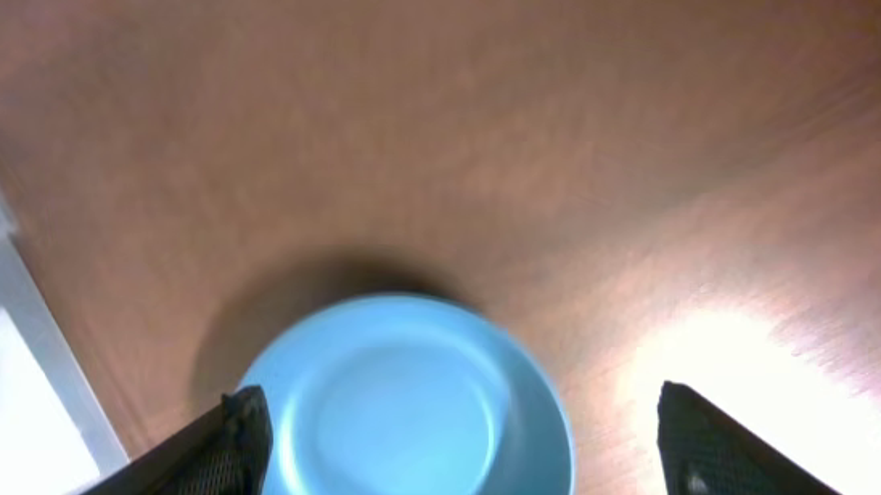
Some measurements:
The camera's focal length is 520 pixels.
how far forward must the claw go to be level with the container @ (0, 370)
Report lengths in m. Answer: Estimated 0.185 meters.
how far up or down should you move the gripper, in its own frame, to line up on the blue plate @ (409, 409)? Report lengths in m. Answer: Go 0.179 meters down.
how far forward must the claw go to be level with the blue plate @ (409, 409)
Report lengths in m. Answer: Estimated 0.186 meters.
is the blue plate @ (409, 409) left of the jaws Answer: Yes.
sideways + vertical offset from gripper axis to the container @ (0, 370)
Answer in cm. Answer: Move 28.7 centimeters to the left and 15.0 centimeters down.
